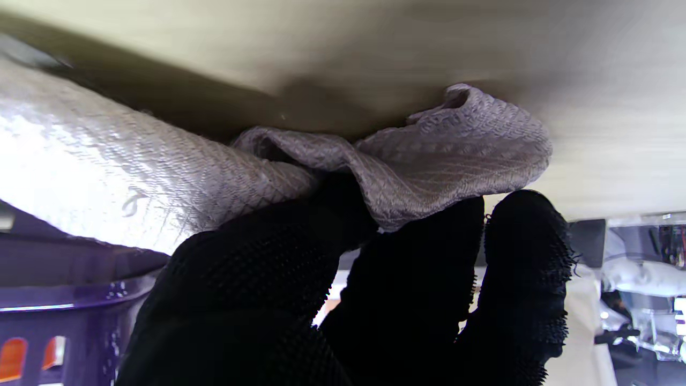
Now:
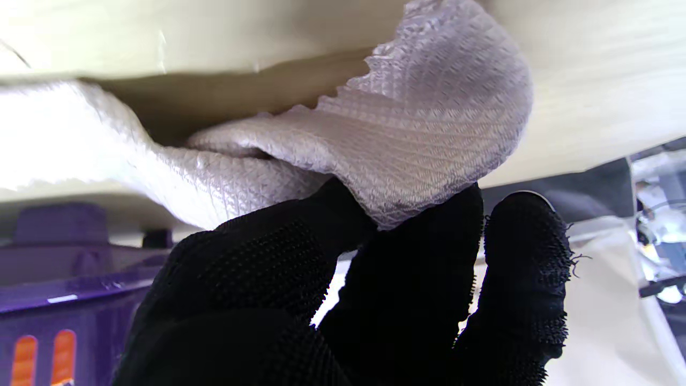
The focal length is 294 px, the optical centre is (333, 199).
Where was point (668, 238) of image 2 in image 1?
[621, 286]
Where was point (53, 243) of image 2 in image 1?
[55, 241]
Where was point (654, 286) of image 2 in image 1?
[607, 335]
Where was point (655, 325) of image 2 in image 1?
[602, 369]
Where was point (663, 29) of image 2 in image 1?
out of view
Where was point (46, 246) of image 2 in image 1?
[47, 244]
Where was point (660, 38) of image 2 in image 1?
out of view
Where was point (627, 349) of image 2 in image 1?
out of view
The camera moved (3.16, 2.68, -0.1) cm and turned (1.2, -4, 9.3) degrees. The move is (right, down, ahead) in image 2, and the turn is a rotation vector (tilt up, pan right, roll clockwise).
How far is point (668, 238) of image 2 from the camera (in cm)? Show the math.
Same point in image 1: (621, 286)
Lens distortion: too large to triangulate
Estimated depth ≈ 101.6 cm
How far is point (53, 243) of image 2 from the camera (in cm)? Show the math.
Same point in image 1: (55, 241)
Lens distortion: small
Without the rotation = (55, 241) rotated by (-1.2, 4, -9.3) degrees = (100, 285)
Parallax in x = 100 − 53 = 47 px
Pixels from centre = 100 − 333 = -233 px
Depth = (focal length × move right − pixels from centre × move ahead) / parallax = (294 × 3.16 − (-233) × (-0.1)) / 47 = (929.04 − 23.3) / 47 = 905.74 / 47 = 19.3 cm
